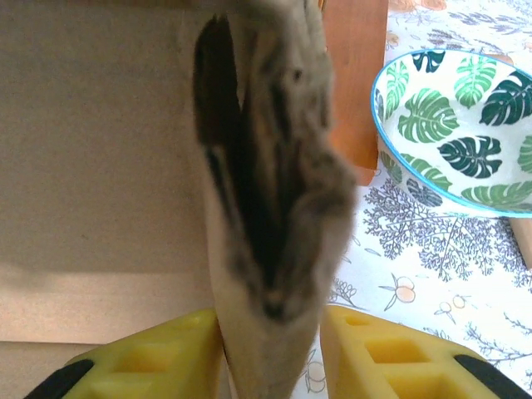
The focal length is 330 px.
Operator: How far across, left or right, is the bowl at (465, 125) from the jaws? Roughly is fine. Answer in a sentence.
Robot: In the left-right direction, the bowl at (465, 125) is displaced from the claw by 14 centimetres right.
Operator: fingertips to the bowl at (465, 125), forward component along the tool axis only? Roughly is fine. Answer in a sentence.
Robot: Measured along the approach axis, the fingertips are short of the bowl at (465, 125) by 16 centimetres.
